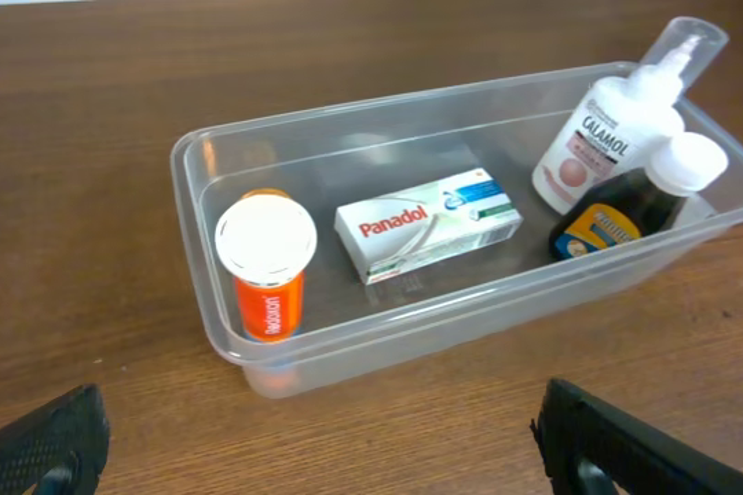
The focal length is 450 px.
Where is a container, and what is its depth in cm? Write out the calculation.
Position in the image: (343, 153)
Edges: (444, 89), (504, 329)
Span in pixels = sqrt((504 - 444)^2 + (329 - 89)^2) = 247 px
Actual span ≈ 15.5 cm
Depth = focal length * actual span / span in pixels = 450 * 15.5 / 247 = 28.2 cm
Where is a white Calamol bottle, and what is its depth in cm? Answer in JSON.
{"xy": [623, 121], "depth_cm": 28.0}
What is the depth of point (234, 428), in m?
0.248
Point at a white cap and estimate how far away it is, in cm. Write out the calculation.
Position in the image: (688, 162)
Edges: (665, 143), (706, 184)
Span in pixels = sqrt((706 - 665)^2 + (184 - 143)^2) = 58 px
Actual span ≈ 2.9 cm
Depth = focal length * actual span / span in pixels = 450 * 2.9 / 58 = 22.5 cm
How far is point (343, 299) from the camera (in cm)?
29.6
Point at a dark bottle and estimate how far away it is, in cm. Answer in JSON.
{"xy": [626, 208], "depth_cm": 26.3}
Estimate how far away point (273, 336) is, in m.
0.194
